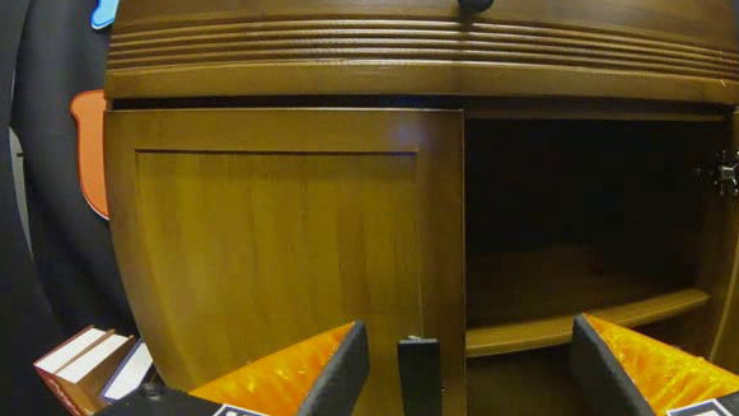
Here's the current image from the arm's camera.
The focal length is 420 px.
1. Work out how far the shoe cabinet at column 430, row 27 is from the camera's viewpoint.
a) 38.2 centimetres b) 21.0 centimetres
b) 21.0 centimetres
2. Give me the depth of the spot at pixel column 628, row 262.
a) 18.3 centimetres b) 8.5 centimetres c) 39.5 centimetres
c) 39.5 centimetres
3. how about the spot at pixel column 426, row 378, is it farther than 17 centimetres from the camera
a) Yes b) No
a) Yes
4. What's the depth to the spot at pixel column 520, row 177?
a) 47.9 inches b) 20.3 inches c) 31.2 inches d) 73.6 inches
b) 20.3 inches
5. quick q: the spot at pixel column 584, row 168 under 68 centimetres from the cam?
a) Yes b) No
a) Yes
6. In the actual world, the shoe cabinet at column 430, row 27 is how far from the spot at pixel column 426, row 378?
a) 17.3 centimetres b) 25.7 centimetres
b) 25.7 centimetres
